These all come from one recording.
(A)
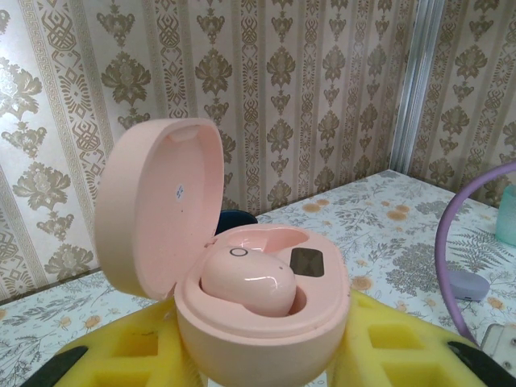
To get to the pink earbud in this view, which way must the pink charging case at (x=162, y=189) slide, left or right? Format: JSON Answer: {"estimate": "right"}
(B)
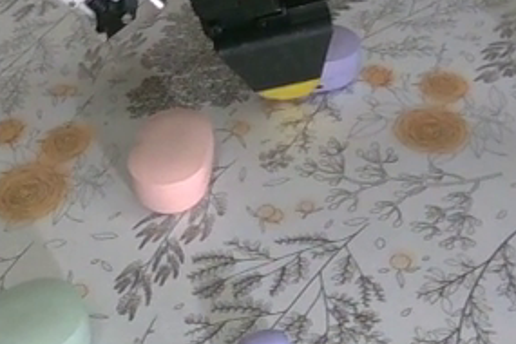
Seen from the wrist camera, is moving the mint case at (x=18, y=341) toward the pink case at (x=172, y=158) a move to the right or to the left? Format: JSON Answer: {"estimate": "right"}
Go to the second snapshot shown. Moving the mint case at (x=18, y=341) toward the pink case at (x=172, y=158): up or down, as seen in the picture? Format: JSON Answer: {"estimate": "up"}
